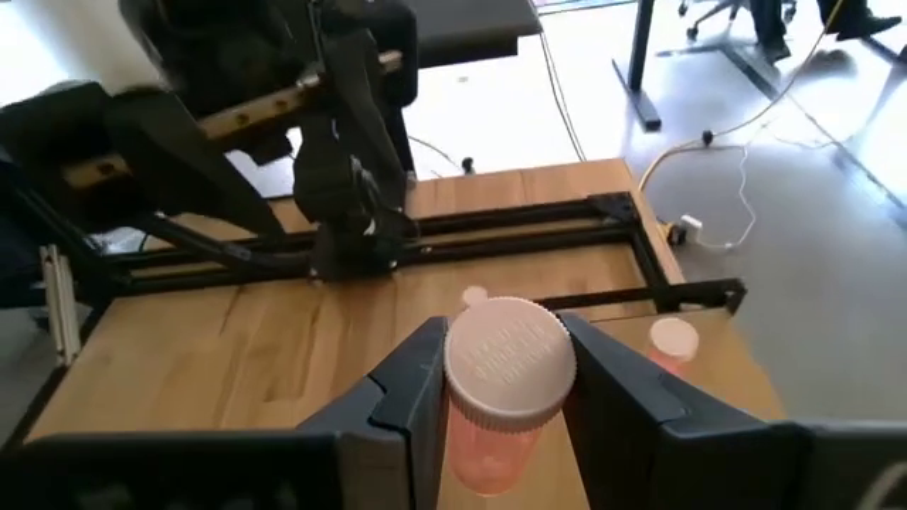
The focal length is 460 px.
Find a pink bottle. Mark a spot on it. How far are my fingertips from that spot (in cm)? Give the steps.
Where the fingertips would meet: at (507, 333), depth ≈ 10.9 cm
Pink bottle: at (508, 347), depth ≈ 8.9 cm
Ahead = object depth − fingertip depth = 8.9 − 10.9 = -2.0 cm
Right of the fingertips ≈ -0.2 cm
Down from the fingertips ≈ -0.1 cm
Distance = √(ahead² + right² + down²) = √((-2.0)² + (-0.2)² + (-0.1)²) = 2.0 cm
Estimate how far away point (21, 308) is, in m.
0.636
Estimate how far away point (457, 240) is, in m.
0.630
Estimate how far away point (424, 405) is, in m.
0.067
